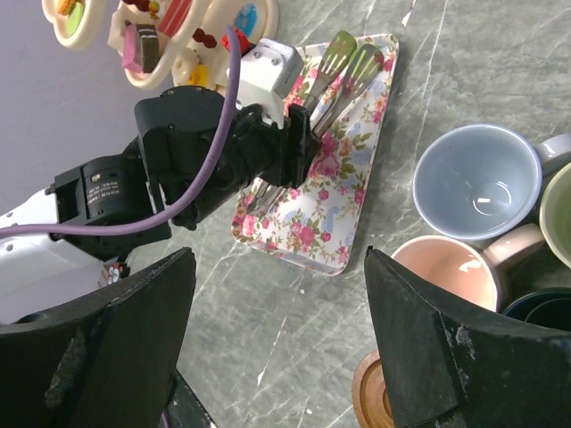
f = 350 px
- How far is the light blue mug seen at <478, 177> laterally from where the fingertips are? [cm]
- 16.5 cm right.
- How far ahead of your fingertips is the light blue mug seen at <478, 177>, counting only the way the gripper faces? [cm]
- 13.6 cm.
